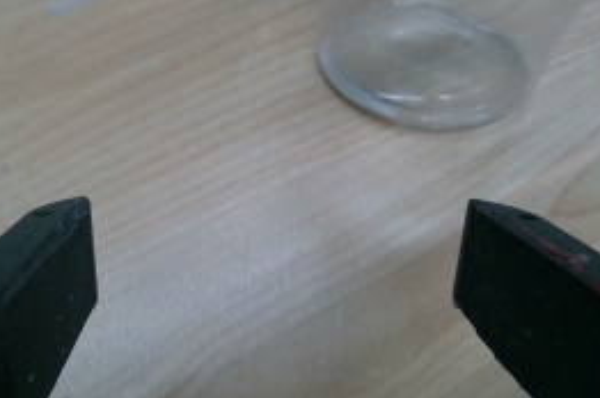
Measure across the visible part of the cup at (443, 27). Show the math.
Real size ~ 9.6 cm
Endpoints: (321, 27), (566, 27)
Size in the image = 566 - 321 = 245 px
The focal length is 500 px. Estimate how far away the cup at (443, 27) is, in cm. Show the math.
Distance from the camera = focal length * real size / size in the image = 500 * 9.6 / 245 = 19.6 cm
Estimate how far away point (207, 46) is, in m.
0.20
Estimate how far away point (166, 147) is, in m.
0.17
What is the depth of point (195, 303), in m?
0.14
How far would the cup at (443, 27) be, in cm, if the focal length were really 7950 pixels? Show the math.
Distance from the camera = focal length * real size / size in the image = 7950 * 9.6 / 245 = 311.5 cm
